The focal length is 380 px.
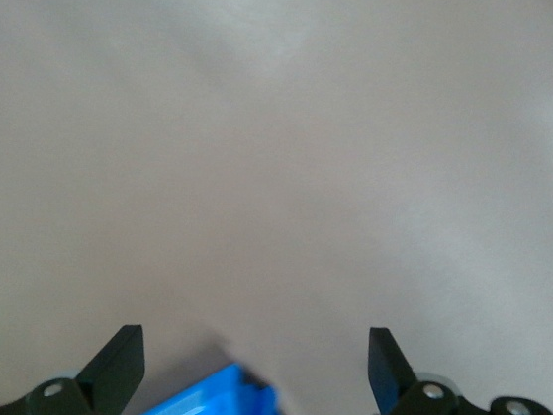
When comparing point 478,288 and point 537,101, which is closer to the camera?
point 537,101

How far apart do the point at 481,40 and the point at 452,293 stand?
0.29 m

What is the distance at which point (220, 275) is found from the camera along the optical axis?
0.49 m

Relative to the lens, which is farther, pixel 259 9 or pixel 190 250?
pixel 190 250

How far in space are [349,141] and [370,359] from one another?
322 mm

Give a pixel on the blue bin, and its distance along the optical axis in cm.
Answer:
[209,404], 44.9 cm

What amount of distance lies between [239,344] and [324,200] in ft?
0.75

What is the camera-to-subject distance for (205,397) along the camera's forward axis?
0.46m

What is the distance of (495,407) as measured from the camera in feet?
0.32

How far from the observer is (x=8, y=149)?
0.49 metres

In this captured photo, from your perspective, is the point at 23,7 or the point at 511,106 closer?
the point at 511,106

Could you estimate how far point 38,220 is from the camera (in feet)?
1.66

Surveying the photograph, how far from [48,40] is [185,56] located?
0.17 m

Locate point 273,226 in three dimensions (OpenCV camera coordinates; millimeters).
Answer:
(-4, 23, 471)

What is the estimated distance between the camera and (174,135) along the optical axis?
458mm

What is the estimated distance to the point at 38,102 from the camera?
1.533ft

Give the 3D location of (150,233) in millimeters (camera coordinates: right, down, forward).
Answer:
(-161, 33, 493)

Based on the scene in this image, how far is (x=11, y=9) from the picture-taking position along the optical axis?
0.44m
